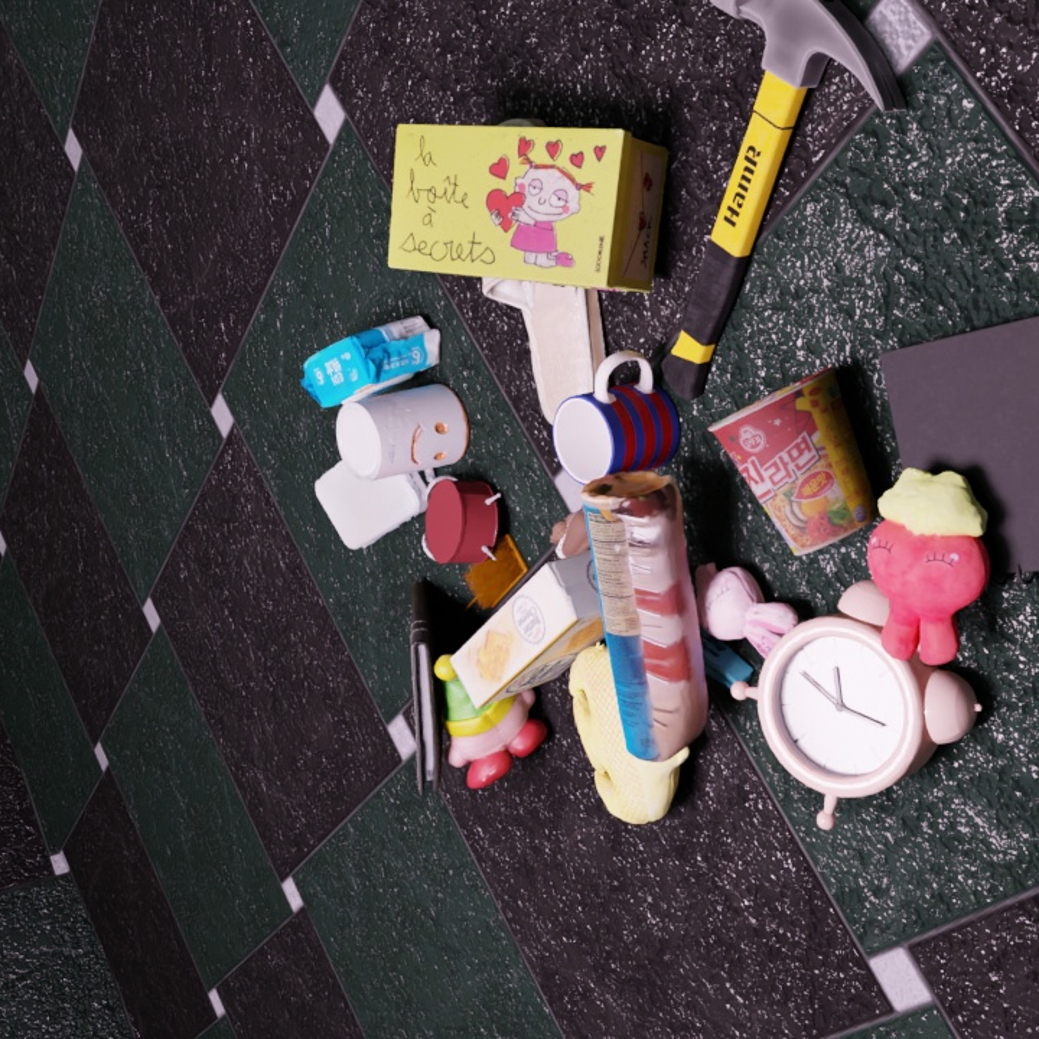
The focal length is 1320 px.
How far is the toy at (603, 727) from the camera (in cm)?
119.0
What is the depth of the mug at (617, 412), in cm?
108.7
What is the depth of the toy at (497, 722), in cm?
130.4
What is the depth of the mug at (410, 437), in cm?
131.5
